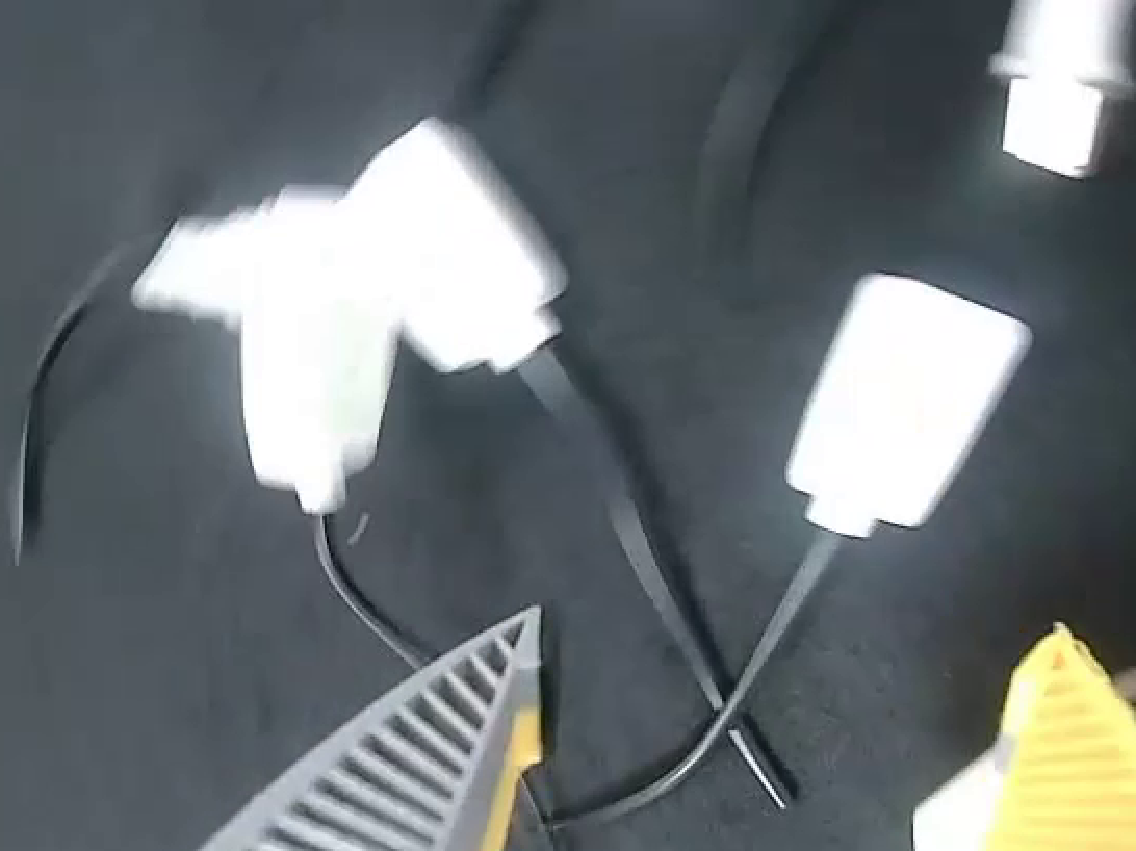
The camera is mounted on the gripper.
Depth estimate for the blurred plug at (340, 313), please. 230 millimetres
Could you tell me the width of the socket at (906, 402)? 38 millimetres
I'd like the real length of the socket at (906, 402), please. 59 millimetres
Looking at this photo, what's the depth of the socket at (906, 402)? 216 millimetres
